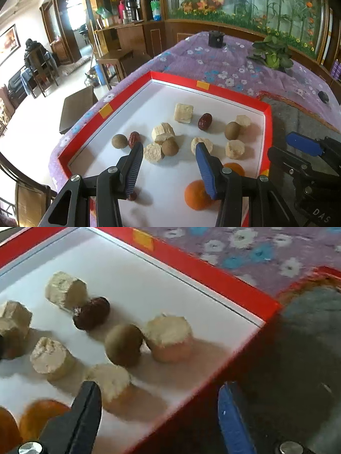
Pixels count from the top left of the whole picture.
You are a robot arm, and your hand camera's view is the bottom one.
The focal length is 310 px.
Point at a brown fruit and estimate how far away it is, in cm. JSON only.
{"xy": [125, 343], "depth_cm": 17.9}
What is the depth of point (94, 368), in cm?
17.5
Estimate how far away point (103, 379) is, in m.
0.170
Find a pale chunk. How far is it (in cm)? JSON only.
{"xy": [170, 337], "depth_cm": 17.9}
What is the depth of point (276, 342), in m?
0.188
